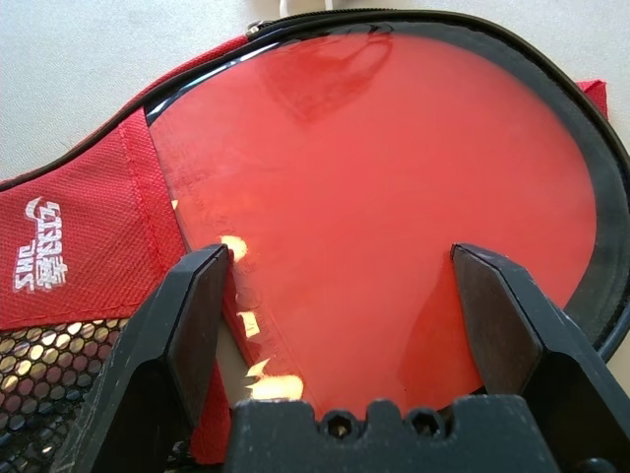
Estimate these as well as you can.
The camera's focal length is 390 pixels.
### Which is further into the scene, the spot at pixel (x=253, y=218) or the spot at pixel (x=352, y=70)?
The spot at pixel (x=352, y=70)

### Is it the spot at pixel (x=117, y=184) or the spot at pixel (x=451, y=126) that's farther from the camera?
The spot at pixel (x=451, y=126)

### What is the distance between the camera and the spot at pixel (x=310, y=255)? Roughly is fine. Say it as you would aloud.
Five inches

